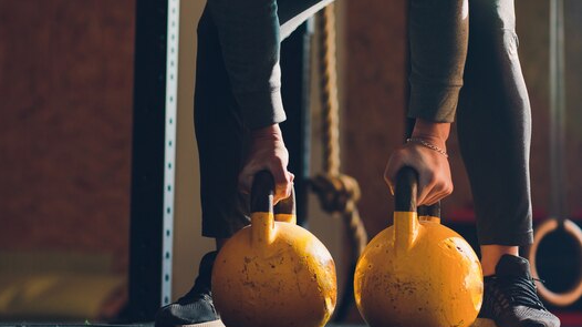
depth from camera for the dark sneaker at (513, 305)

Approximately 2.61 metres

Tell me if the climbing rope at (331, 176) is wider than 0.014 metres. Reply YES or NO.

YES

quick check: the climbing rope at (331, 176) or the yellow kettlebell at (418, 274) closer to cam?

The yellow kettlebell

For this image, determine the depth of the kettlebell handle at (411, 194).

Approximately 2.48 metres

